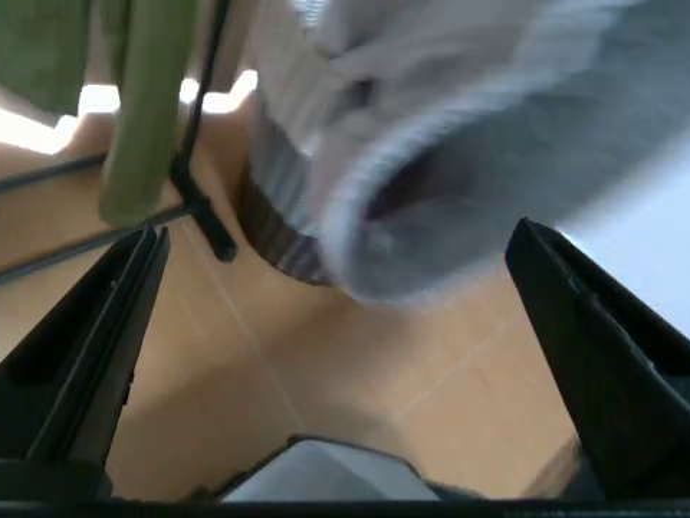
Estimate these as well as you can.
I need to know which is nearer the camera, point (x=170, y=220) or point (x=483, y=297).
point (x=170, y=220)

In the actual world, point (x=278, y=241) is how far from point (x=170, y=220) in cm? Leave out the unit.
21.7

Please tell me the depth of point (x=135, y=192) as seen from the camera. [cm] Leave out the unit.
49.6

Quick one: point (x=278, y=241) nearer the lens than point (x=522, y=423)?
yes

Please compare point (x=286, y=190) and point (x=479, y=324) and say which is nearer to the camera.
point (x=286, y=190)

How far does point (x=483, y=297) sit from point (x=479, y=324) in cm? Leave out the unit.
7.8

